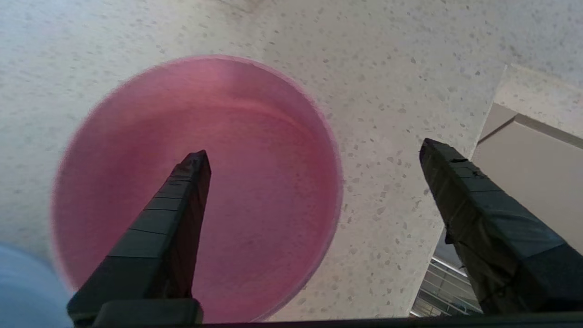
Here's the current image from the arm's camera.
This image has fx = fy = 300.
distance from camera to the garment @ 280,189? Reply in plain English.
I can't spot any garment.
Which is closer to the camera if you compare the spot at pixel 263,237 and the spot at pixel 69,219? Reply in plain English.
The spot at pixel 69,219 is closer.
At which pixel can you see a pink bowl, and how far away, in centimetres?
261,194, 17.3 cm
